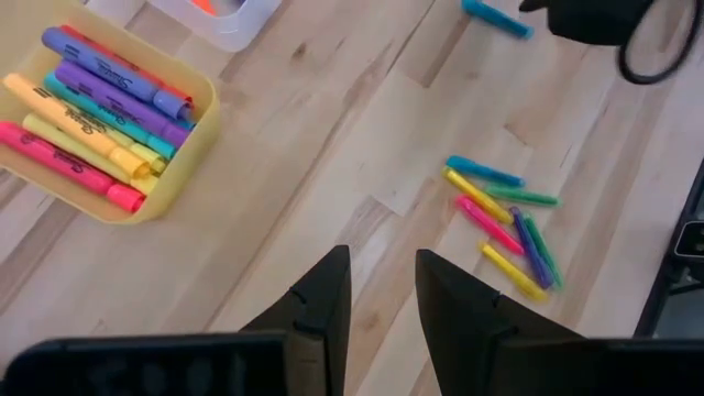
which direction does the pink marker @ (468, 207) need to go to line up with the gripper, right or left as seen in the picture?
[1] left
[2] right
[1] left
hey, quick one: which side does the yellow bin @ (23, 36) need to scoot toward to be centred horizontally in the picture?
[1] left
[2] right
[2] right
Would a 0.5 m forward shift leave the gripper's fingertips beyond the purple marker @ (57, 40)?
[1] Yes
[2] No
[1] Yes
